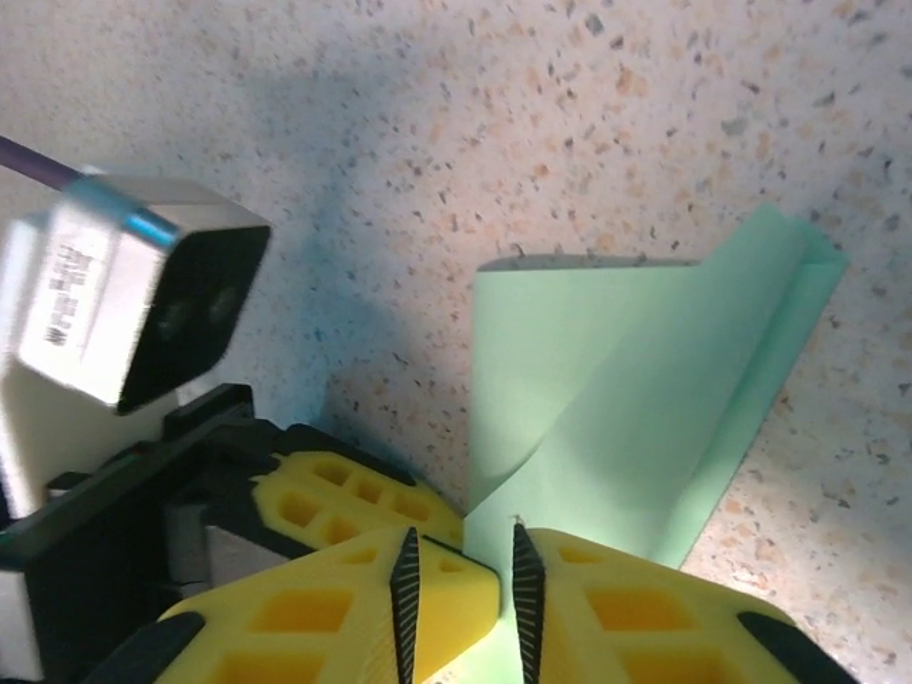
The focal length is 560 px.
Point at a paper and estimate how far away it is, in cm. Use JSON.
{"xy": [624, 384], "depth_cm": 12.3}
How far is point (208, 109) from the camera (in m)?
0.23
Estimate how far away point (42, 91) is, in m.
0.37
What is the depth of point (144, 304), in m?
0.11
